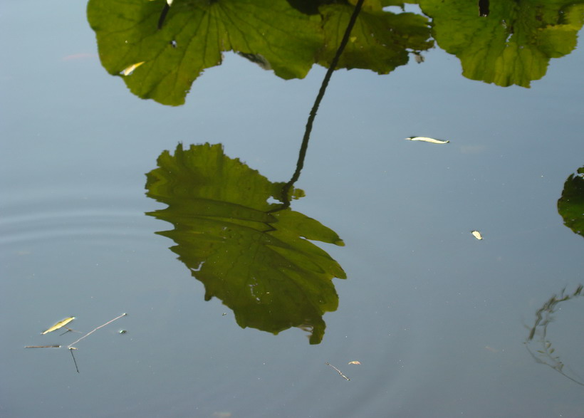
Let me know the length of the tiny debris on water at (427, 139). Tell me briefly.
Somewhere around 0.3 ft.
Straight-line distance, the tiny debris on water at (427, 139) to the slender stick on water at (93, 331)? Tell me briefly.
2.4 ft or so.
